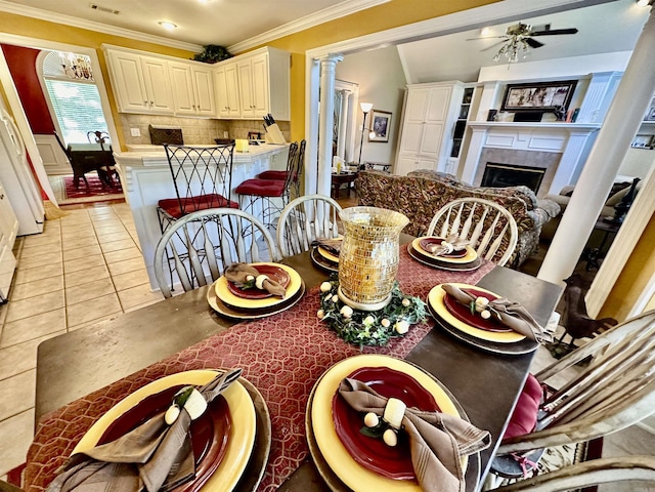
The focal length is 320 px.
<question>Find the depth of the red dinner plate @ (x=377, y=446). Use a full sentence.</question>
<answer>Along the camera's viewing axis, the red dinner plate @ (x=377, y=446) is 22.0 inches out.</answer>
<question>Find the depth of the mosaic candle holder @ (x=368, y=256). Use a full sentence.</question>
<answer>Along the camera's viewing axis, the mosaic candle holder @ (x=368, y=256) is 31.0 inches out.</answer>
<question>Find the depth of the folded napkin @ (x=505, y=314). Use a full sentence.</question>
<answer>Along the camera's viewing axis, the folded napkin @ (x=505, y=314) is 33.3 inches out.</answer>
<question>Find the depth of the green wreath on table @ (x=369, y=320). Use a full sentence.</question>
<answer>Along the camera's viewing axis, the green wreath on table @ (x=369, y=320) is 31.9 inches out.</answer>
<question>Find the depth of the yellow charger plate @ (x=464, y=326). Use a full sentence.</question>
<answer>Along the camera's viewing axis, the yellow charger plate @ (x=464, y=326) is 33.6 inches out.</answer>
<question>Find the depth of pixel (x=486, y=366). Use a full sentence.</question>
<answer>Along the camera's viewing axis, pixel (x=486, y=366) is 30.3 inches out.</answer>
